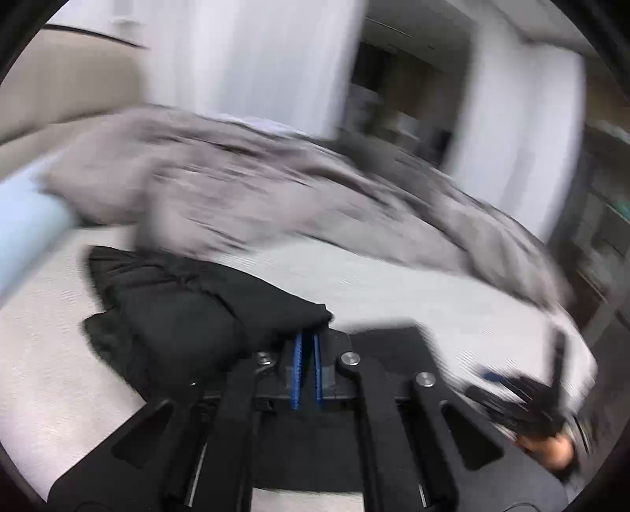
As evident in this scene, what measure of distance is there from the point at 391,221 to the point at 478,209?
323mm

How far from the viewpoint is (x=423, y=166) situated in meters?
0.757

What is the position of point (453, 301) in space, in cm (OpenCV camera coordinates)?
(35.7, 12.5, 52.0)

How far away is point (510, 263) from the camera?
0.555m

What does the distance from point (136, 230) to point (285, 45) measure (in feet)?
4.723

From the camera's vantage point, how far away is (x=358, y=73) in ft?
9.089

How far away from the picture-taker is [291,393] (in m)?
0.064

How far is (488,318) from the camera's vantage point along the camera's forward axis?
472 mm

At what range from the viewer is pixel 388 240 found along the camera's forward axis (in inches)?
24.95

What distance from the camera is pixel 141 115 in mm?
516

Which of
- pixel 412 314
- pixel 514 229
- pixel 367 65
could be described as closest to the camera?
pixel 412 314

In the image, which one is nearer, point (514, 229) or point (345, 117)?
point (514, 229)

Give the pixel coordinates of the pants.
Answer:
(189, 315)

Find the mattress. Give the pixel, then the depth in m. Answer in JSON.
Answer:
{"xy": [374, 284], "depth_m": 0.531}

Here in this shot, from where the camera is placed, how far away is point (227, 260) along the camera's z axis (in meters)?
0.505

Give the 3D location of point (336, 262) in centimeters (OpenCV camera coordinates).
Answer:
(6.3, 2.9, 57.9)

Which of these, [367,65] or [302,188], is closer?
[302,188]

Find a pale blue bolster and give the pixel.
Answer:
(28, 229)

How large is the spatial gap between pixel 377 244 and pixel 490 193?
1845 mm

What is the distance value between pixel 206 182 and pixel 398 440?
636mm
